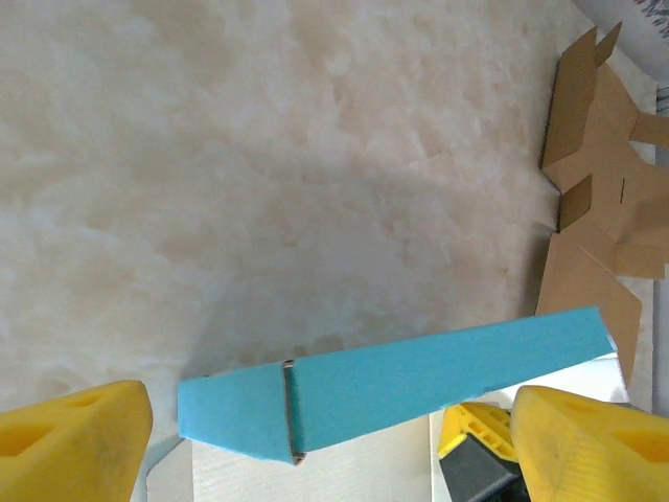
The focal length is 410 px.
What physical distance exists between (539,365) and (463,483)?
5.62 inches

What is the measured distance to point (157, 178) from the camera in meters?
0.22

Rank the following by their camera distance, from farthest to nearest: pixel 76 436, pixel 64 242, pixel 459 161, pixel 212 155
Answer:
pixel 459 161 > pixel 212 155 > pixel 64 242 > pixel 76 436

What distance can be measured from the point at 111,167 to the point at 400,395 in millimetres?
177

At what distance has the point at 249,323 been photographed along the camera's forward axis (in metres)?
0.25

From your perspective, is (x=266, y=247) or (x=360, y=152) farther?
(x=360, y=152)

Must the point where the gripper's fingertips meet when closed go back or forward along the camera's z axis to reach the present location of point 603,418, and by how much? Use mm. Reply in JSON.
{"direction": "back", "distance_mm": 20}

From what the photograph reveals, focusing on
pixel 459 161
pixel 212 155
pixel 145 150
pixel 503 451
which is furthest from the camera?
pixel 459 161

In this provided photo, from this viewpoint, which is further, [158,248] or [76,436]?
[158,248]

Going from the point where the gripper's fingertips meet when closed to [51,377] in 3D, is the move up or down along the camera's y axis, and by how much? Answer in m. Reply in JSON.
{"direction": "down", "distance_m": 0.023}

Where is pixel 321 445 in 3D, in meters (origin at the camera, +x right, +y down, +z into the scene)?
(-0.002, 0.055, 0.118)

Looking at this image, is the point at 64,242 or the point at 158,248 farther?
the point at 158,248

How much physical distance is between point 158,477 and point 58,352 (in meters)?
0.08

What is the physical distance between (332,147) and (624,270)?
0.45m

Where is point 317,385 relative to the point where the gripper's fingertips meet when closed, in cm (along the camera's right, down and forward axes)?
(-0.4, 0.6, 3.2)

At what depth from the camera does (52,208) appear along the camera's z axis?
7.60 inches

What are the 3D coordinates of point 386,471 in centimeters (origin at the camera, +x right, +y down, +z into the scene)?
(4.3, 16.0, 30.1)

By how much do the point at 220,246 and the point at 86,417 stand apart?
170 mm

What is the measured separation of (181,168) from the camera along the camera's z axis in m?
0.23

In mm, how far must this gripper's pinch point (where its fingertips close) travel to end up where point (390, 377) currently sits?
52

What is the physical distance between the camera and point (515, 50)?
16.59 inches

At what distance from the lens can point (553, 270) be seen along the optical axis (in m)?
0.42

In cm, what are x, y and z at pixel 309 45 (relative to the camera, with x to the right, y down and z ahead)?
(-1.2, -14.2, 27.8)

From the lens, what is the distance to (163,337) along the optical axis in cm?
21.9

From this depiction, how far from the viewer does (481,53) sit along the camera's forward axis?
0.39m

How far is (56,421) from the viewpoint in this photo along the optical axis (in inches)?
2.81
